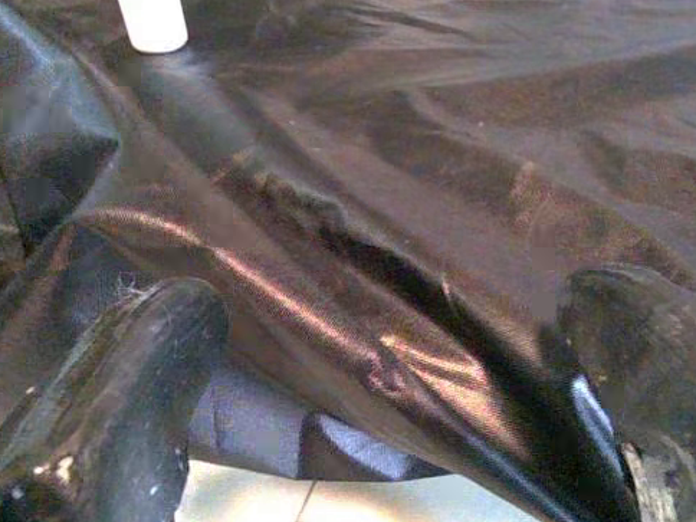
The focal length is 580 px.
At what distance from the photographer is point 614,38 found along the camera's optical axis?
189 mm

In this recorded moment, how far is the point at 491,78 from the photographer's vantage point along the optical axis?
17.6cm

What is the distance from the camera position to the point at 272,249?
0.430 ft

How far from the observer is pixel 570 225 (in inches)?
5.25

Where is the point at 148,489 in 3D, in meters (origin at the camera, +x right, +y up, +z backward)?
(-0.025, -0.028, -0.072)

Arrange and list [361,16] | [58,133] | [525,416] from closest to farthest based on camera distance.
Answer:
[525,416]
[58,133]
[361,16]

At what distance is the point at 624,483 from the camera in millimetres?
94

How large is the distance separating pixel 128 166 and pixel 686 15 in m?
0.193

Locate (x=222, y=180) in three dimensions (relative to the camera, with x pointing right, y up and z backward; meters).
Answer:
(-0.033, 0.021, -0.148)

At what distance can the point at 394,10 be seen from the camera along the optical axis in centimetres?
21.6

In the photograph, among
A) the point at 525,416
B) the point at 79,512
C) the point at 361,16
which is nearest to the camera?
the point at 79,512

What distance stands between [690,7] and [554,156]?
0.107m

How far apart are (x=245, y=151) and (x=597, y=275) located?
0.314 feet

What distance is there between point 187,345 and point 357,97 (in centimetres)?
11.5

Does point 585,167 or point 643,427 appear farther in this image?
point 585,167

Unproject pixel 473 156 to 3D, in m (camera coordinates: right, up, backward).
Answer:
(0.033, 0.028, -0.150)

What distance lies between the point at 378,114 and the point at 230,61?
2.49 inches

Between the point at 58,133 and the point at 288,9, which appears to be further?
the point at 288,9

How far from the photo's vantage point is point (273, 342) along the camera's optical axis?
4.83 inches

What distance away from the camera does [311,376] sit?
4.74 inches

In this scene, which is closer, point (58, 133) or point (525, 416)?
point (525, 416)

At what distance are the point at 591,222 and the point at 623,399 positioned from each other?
0.059 meters

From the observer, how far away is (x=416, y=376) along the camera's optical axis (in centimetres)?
11.6
